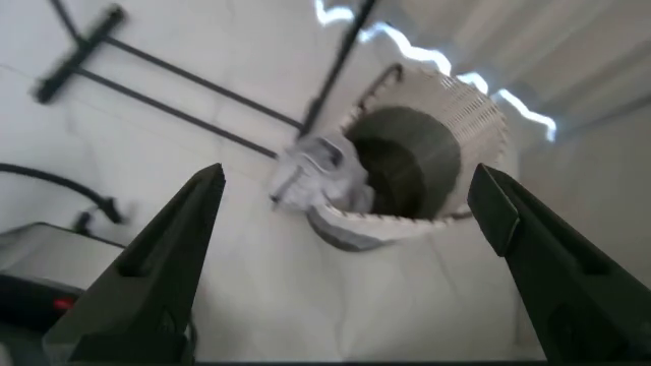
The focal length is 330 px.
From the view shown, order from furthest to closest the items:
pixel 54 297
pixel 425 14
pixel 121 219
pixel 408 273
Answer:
pixel 425 14 > pixel 408 273 > pixel 121 219 > pixel 54 297

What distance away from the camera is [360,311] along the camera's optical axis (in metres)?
0.987

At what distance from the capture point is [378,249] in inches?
41.83

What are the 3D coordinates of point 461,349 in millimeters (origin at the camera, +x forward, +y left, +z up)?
(1028, -436, -527)

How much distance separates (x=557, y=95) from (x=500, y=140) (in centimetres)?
81.7

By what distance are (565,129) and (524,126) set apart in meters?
0.152

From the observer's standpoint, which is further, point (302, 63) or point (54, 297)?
point (302, 63)

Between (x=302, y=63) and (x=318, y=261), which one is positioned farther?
(x=302, y=63)

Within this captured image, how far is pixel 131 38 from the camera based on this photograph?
107.6 cm

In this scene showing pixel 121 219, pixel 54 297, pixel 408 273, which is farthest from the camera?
pixel 408 273

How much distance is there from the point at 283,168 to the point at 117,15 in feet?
2.971

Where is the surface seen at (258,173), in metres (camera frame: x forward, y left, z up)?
(1.041, 0.203, 0.029)

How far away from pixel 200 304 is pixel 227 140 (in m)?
0.493

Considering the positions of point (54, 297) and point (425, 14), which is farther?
point (425, 14)

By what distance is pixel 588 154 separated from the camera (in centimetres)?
117.7

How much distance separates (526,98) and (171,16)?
4.753 feet

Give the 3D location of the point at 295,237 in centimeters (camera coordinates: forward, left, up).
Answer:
(100.5, 8.5, -16.7)

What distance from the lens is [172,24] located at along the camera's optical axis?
3.721 feet

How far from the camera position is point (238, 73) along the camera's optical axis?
1144 millimetres

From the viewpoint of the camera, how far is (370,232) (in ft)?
2.353

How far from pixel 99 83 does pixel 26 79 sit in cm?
18.3

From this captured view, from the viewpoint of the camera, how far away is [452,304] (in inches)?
42.24

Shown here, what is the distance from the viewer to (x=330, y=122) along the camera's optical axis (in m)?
1.178
